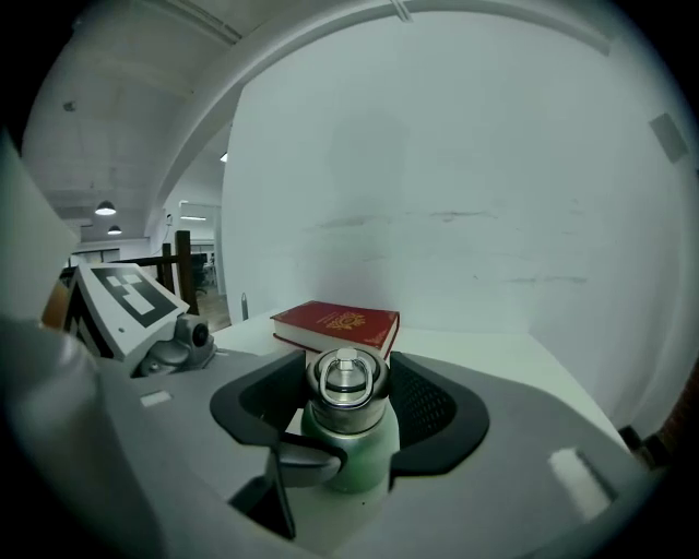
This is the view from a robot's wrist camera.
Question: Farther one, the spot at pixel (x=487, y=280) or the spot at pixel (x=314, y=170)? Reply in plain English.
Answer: As for the spot at pixel (x=487, y=280) and the spot at pixel (x=314, y=170), the farther away is the spot at pixel (x=314, y=170).

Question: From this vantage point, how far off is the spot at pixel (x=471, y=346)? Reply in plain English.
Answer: The distance from the camera to the spot at pixel (x=471, y=346) comes out to 11.5 inches.

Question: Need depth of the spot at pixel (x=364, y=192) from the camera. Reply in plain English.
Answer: The spot at pixel (x=364, y=192) has a depth from the camera of 16.2 inches.

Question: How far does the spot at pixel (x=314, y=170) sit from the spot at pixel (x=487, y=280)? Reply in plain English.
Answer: distance from the spot at pixel (x=487, y=280) to the spot at pixel (x=314, y=170) is roughly 22.4 inches

